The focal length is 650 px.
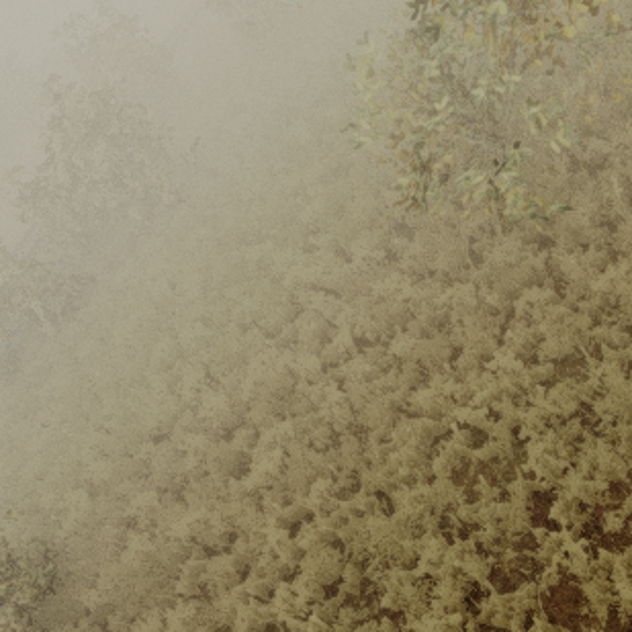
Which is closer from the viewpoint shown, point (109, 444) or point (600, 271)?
point (600, 271)

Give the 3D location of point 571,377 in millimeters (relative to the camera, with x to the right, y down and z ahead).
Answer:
(2980, 712, 7250)

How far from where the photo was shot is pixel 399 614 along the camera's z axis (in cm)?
692

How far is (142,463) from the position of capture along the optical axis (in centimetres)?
1109

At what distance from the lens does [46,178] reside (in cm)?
1876

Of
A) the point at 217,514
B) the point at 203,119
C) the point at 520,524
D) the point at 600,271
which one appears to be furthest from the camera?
the point at 203,119

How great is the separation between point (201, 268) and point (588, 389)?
32.2 ft

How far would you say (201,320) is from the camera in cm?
1362

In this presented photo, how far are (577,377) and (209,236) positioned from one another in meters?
10.2

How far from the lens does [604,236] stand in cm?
803

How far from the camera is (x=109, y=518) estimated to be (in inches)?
445

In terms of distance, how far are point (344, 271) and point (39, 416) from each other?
8.04 m

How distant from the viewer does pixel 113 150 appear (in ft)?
58.6

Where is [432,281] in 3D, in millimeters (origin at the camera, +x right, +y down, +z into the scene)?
(1794, -527, 9691)

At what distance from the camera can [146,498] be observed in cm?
1020

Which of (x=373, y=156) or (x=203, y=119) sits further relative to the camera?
(x=203, y=119)

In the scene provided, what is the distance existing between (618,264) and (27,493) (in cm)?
1179

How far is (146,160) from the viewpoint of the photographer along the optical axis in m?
17.4

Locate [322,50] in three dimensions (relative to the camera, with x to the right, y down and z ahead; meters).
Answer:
(0.28, -7.77, 19.13)

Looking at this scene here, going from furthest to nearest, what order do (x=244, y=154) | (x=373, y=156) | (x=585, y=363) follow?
(x=244, y=154), (x=373, y=156), (x=585, y=363)

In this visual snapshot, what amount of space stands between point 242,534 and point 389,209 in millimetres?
5816
